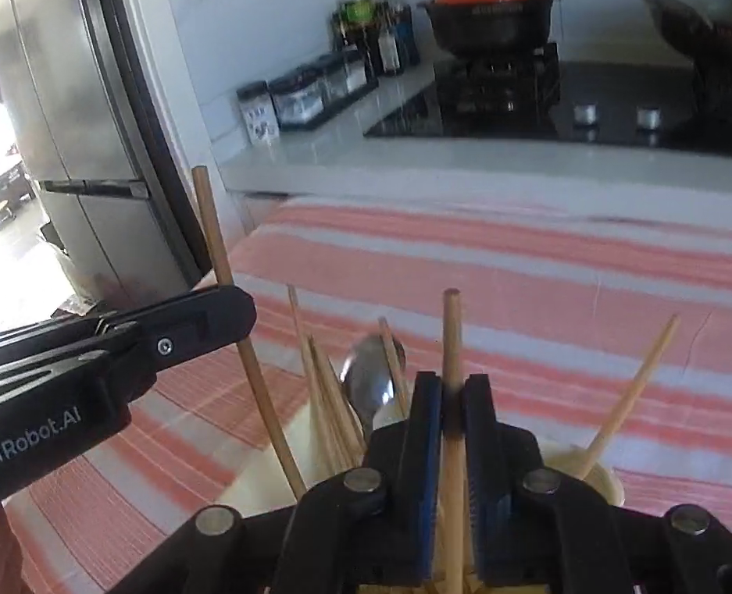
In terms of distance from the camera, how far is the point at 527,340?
15.61 inches

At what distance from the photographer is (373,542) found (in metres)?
0.07

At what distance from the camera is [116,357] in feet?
0.40

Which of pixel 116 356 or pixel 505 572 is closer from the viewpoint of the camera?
pixel 505 572

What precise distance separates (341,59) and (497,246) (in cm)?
56.1

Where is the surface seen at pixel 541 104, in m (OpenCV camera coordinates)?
(0.266, -0.298, 0.664)

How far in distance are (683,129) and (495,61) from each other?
1.082 ft

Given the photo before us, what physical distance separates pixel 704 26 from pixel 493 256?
0.42 metres

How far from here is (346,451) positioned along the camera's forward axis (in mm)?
232

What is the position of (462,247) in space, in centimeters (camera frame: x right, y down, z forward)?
(10.6, -5.5, 52.3)

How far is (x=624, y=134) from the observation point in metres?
0.53

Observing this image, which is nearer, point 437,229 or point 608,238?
point 608,238

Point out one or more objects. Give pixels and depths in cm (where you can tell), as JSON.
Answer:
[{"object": "metal spoon", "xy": [368, 385], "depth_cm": 24.6}, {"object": "fridge", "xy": [42, 53]}]

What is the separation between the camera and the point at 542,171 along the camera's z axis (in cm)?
51.4

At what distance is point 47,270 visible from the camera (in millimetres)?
2753

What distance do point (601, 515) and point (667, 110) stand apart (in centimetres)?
71.1

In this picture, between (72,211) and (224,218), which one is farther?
(72,211)

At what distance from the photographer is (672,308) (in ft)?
1.22
